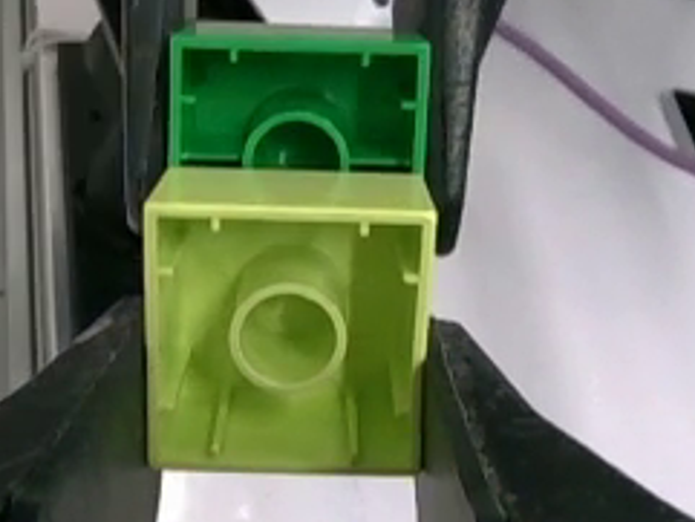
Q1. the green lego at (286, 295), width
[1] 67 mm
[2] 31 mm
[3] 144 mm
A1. 2

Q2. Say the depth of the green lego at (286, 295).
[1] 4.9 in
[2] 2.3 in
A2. 1

